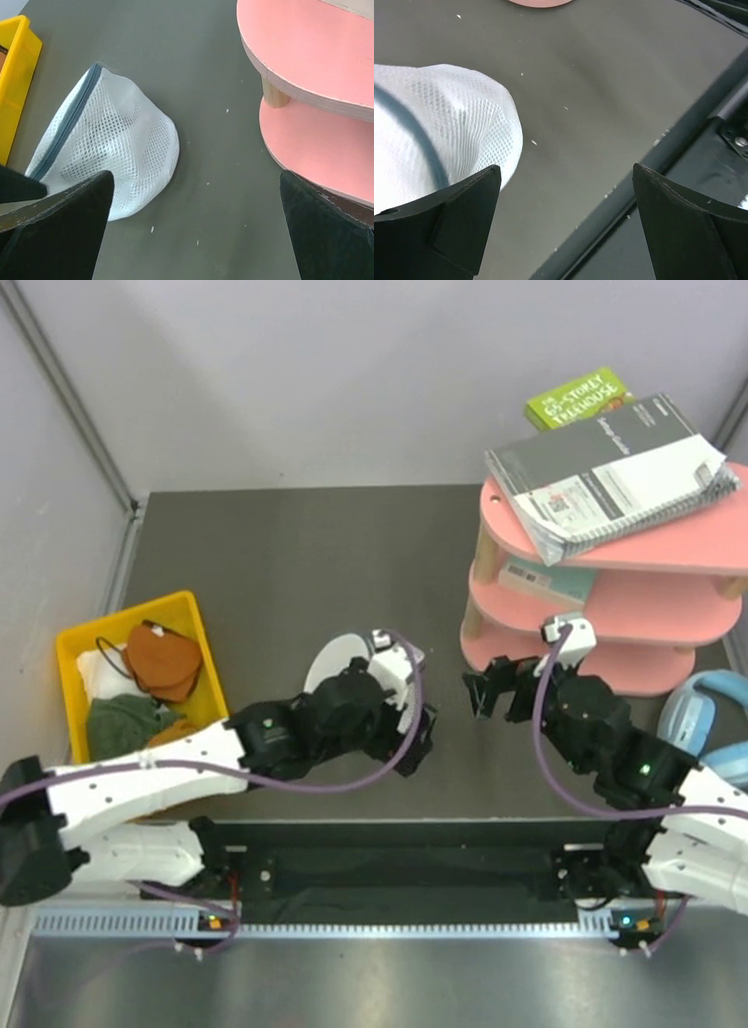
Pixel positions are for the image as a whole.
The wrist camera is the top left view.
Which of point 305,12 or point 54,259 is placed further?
point 305,12

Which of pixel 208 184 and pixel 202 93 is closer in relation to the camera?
pixel 208 184

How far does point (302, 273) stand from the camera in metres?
0.116

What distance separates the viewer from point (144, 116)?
338mm

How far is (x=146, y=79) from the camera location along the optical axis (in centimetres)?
46.2

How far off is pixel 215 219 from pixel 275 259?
0.080 m

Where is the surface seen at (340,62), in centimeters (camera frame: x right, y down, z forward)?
(8.8, -4.4, 15.3)

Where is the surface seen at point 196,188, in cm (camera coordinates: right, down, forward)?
(1.2, 6.2, 35.6)

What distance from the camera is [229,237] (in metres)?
0.319

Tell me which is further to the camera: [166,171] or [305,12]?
[166,171]

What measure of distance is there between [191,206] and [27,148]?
31.1 centimetres

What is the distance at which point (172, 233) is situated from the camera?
342mm

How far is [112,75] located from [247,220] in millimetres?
227

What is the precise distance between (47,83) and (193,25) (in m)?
0.294

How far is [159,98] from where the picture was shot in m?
0.436

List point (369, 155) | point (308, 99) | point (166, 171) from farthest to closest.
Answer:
1. point (166, 171)
2. point (369, 155)
3. point (308, 99)

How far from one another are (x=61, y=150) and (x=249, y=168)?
0.694 ft

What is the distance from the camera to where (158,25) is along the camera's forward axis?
0.509 meters

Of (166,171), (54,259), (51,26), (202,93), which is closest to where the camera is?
(54,259)

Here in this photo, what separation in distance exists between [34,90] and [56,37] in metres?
0.133

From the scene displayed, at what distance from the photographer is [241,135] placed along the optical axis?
0.366 m

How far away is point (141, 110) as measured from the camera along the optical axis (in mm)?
336

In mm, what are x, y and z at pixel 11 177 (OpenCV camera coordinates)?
(-139, 30, 228)
